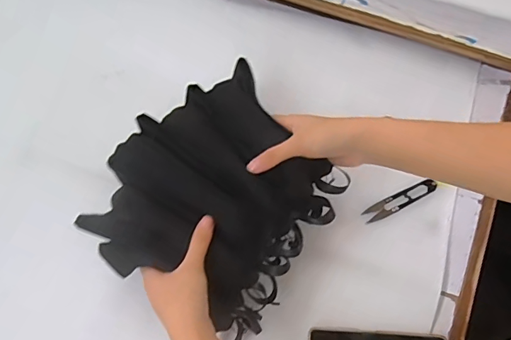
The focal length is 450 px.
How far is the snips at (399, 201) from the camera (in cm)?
57.6
